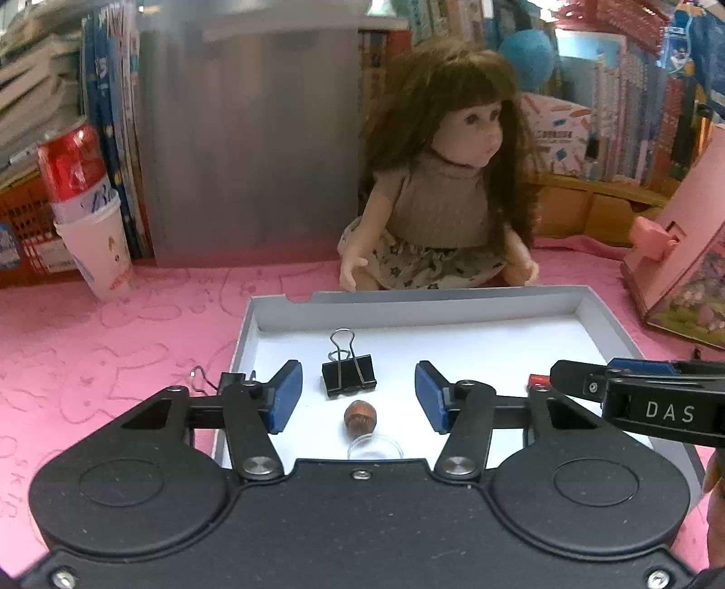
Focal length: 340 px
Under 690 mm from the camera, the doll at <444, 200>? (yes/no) yes
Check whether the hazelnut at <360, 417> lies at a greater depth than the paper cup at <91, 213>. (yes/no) no
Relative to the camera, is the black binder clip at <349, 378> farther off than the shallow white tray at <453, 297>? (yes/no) no
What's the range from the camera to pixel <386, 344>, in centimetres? 25.3 cm
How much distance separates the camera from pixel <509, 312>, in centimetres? 27.2 cm
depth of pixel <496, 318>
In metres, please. 0.274 m
